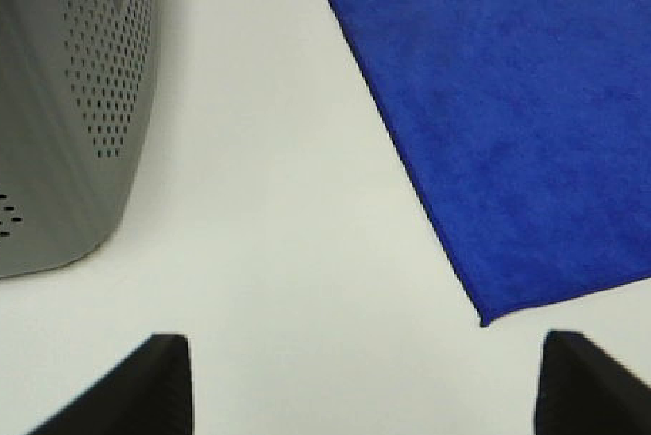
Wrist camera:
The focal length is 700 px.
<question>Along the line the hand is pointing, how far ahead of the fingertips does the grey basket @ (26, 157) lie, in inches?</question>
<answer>9.9</answer>
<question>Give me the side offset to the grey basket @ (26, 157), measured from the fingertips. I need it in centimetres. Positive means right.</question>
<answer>-17.1</answer>
